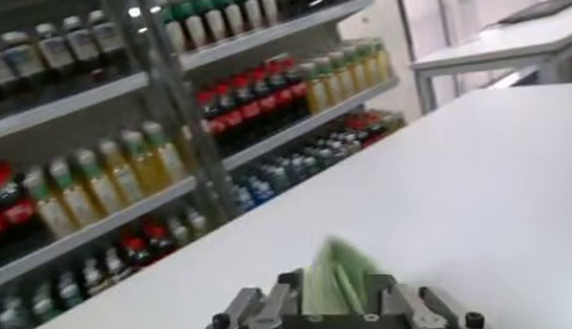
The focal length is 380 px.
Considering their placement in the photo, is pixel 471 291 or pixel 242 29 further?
pixel 242 29

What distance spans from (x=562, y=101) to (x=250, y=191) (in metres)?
1.074

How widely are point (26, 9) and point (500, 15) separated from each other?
9.747ft

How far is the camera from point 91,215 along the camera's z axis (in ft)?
3.879

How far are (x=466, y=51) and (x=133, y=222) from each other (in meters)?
1.339

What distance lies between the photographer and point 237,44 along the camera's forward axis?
4.567 feet

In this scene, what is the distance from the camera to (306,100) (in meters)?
1.525

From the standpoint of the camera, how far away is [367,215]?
50.6 centimetres

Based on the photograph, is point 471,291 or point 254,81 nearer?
point 471,291

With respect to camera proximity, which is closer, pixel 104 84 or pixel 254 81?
pixel 104 84

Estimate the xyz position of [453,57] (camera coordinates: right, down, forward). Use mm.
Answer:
(604, -383, 1360)

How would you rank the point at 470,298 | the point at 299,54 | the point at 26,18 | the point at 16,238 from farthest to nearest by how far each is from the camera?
the point at 299,54 → the point at 26,18 → the point at 16,238 → the point at 470,298

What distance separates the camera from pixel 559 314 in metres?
0.267

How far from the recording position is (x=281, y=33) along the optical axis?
142.2 cm

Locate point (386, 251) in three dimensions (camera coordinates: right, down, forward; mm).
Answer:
(112, 97, 416)

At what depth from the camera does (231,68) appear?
5.473 ft

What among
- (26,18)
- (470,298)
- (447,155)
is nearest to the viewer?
(470,298)

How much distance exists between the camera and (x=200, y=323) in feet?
1.352

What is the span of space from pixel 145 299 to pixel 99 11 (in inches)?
40.89

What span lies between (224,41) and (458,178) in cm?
106.2

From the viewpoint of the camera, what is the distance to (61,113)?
111.0 centimetres

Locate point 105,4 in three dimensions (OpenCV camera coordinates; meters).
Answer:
(-0.523, -0.464, 1.176)

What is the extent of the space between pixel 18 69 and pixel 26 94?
2.71 inches
